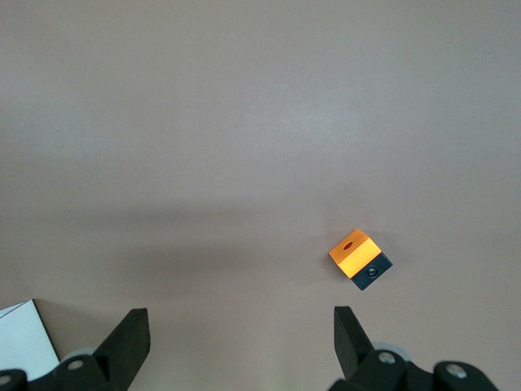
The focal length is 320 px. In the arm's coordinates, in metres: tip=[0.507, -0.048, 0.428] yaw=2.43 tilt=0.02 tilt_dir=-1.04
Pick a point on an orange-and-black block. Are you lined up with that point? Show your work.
Orange-and-black block: at (359, 259)
Going straight down, the gripper lands at: (258, 203)
Error right in the picture: about 0.171 m
Error up in the picture: about -0.089 m
Picture right, in the arm's axes = (cos(yaw), sin(yaw)) = (cos(2.43), sin(2.43)) = (-0.757, 0.653)
Picture up, in the arm's axes = (-sin(yaw), cos(yaw)) = (-0.653, -0.757)
Move = error right * picture right + error up * picture up = 0.171 * (-0.757, 0.653) + (-0.089) * (-0.653, -0.757) = (-0.071, 0.179) m
Goal = tip + move = (0.507, -0.048) + (-0.071, 0.179) = (0.436, 0.131) m
Distance to move = sqrt((-0.071)^2 + 0.179^2) = 0.193 m
Lined up (within 0.02 m)? 0.193 >= 0.02, so no
